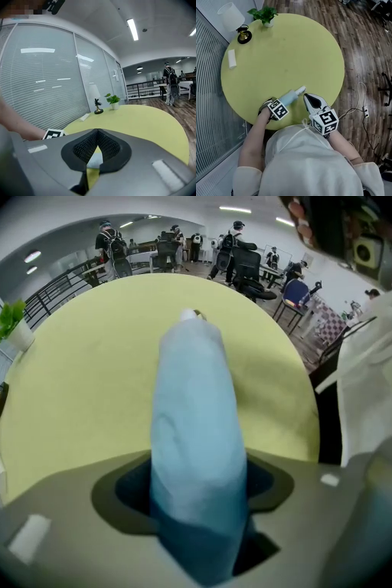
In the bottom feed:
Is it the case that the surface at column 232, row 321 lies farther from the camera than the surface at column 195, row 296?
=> no
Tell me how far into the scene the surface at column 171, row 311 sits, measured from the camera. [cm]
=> approx. 20.5 centimeters
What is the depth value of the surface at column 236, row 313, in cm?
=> approx. 22.0 centimeters
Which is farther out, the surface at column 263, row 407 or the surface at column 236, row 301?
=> the surface at column 236, row 301
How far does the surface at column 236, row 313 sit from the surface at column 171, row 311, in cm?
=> approx. 14.1 centimeters
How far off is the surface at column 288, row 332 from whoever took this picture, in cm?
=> approx. 159.9 centimeters
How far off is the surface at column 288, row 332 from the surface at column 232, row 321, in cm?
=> approx. 228.6 centimeters
